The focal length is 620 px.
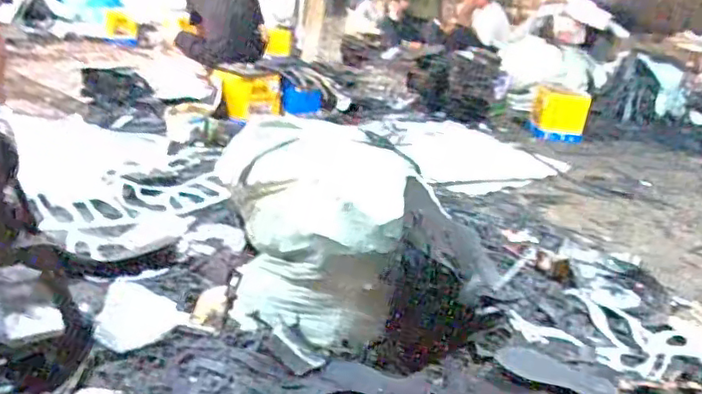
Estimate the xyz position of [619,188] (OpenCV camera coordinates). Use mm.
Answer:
(1136, -36, 2610)

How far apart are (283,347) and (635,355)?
738 mm

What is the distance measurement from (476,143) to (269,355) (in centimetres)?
184.2

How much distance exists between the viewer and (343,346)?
1238 mm

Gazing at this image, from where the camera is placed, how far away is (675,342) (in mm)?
1348

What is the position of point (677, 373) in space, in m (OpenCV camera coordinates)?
(0.663, 0.358, 1.253)

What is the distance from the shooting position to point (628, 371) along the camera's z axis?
125.8cm

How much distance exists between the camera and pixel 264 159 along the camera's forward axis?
154.0cm

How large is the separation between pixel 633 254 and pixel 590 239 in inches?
5.53

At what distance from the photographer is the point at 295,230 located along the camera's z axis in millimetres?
1331

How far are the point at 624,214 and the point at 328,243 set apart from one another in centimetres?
149.8

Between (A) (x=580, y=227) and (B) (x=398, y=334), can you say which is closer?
(B) (x=398, y=334)

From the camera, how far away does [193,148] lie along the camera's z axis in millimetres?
2488

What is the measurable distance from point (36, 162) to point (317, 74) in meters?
1.30

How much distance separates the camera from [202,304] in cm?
145.0

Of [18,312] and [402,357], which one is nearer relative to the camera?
[402,357]

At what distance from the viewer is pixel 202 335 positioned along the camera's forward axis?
1.36m

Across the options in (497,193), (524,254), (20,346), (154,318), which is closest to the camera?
(20,346)

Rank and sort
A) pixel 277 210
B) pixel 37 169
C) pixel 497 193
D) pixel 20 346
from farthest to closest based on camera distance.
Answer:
1. pixel 497 193
2. pixel 37 169
3. pixel 277 210
4. pixel 20 346

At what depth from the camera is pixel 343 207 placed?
128.4 cm

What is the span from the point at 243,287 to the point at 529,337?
2.153 ft

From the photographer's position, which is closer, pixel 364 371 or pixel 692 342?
pixel 364 371

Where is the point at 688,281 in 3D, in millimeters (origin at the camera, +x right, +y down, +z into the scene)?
(973, 244, 1779)
